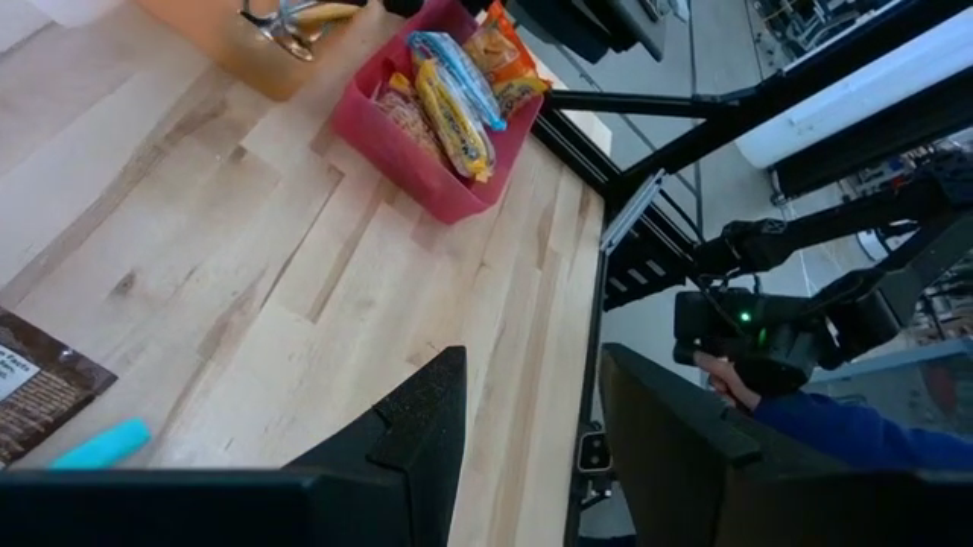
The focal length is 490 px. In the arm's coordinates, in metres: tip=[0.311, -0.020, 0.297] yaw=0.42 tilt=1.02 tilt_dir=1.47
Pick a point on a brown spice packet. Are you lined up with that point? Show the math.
Brown spice packet: pixel (52, 380)
Where the gripper would land, going straight down: (208, 477)
Gap right in the image ≈ -0.097 m
Gap up in the image ≈ 0.048 m
Image right, in the arm's axes = (cos(yaw), sin(yaw)) = (cos(0.42), sin(0.42)) = (0.913, 0.408)
Image up, in the arm's axes = (-sin(yaw), cos(yaw)) = (-0.408, 0.913)
Move = gap right × image right + gap up × image up = -0.097 × (0.913, 0.408) + 0.048 × (-0.408, 0.913) = (-0.108, 0.004) m
Target = tip + move = (0.311, -0.020) + (-0.108, 0.004) = (0.203, -0.016) m
Length of the move = √((-0.108)² + 0.004²) = 0.108 m
Lined up (within 0.02 m)? 0.108 ≥ 0.02, so no
